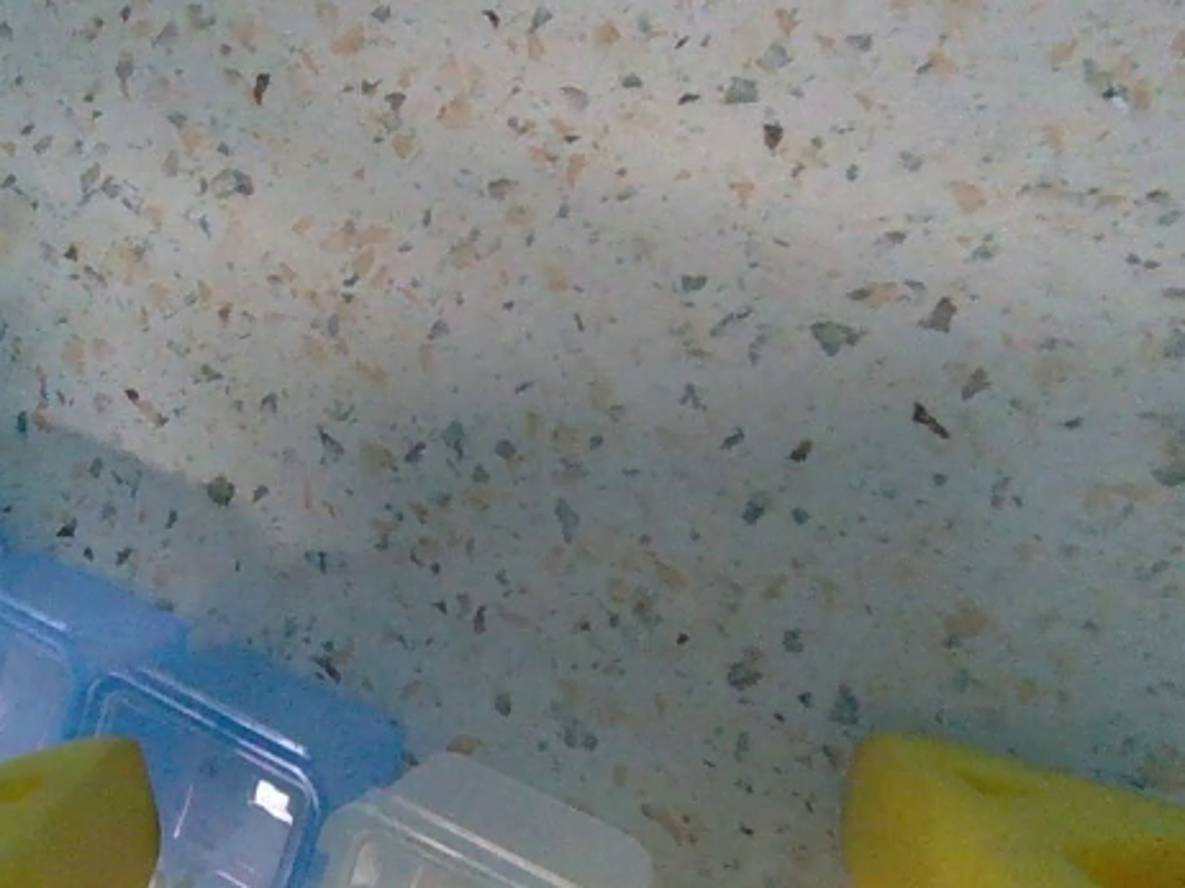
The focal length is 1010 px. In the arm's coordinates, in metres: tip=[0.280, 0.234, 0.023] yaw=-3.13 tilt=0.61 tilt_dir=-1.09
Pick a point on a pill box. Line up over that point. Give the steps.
Pill box: at (211, 763)
Spot straight below the gripper: (528, 757)
Offset right in the picture: about -0.027 m
Offset up in the picture: about 0.001 m
Picture right, in the arm's axes = (cos(yaw), sin(yaw)) = (cos(-3.13), sin(-3.13)) = (-1.000, -0.012)
Picture up, in the arm's axes = (-sin(yaw), cos(yaw)) = (0.012, -1.000)
Move = offset right * picture right + offset up * picture up = -0.027 * (-1.000, -0.012) + 0.001 * (0.012, -1.000) = (0.027, -0.001) m
Target = tip + move = (0.280, 0.234) + (0.027, -0.001) = (0.307, 0.233) m
Distance to move = sqrt(0.027^2 + (-0.001)^2) = 0.027 m
Lined up before the move (within 0.02 m)? 0.027 >= 0.02, so no
